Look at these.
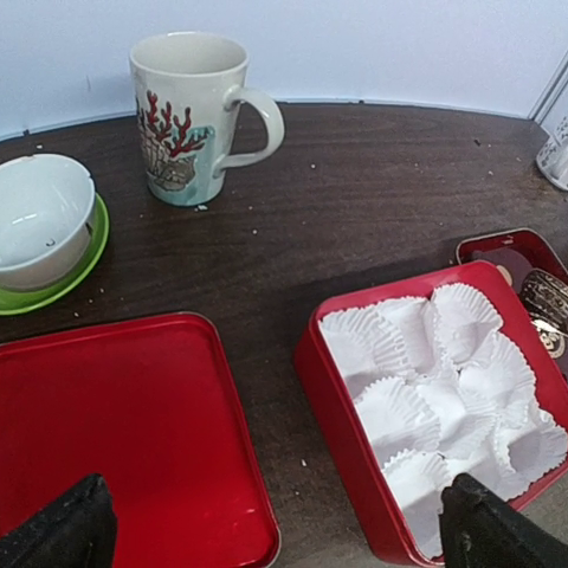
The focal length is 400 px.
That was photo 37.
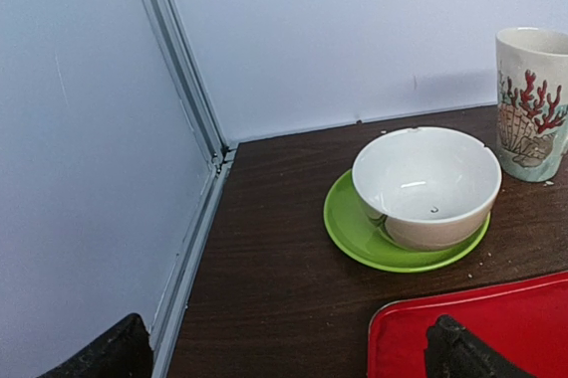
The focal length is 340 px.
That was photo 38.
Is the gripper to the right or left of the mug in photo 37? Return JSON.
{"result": "right"}
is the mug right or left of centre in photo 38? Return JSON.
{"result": "right"}
